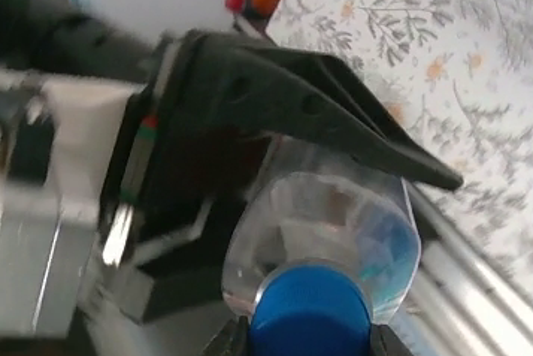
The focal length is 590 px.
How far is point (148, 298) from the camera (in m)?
0.20
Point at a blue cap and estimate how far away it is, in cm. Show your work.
Location: (309, 337)
Opposite edges: (248, 335), (369, 335)
Span in the image = 369 − 248 = 121 px
Actual span ≈ 2.8 cm
Depth = focal length × actual span / span in the image = 590 × 2.8 / 121 = 13.7 cm
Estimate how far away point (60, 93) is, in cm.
16.3
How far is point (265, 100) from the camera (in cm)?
18.4
